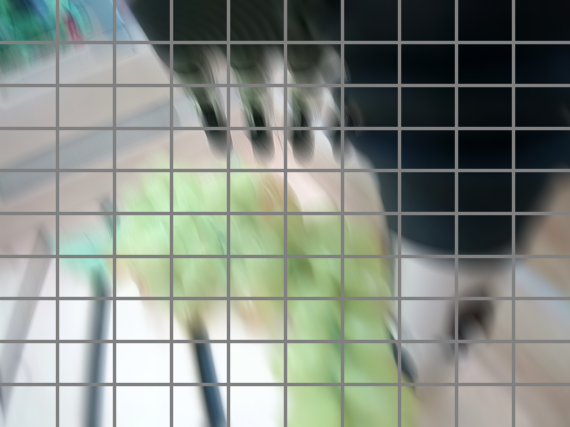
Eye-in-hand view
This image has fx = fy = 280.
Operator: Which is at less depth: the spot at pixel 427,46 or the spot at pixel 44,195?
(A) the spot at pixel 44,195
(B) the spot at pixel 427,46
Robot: (B)
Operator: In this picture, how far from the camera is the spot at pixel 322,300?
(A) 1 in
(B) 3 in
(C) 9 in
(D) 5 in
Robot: (D)
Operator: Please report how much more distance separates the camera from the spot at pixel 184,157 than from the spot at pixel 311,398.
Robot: 7 in
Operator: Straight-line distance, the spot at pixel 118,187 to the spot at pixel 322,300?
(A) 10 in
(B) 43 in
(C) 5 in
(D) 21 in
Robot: (A)
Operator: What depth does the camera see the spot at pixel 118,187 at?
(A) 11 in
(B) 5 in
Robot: (A)
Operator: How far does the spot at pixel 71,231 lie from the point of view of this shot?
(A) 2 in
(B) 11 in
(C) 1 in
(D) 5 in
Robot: (B)
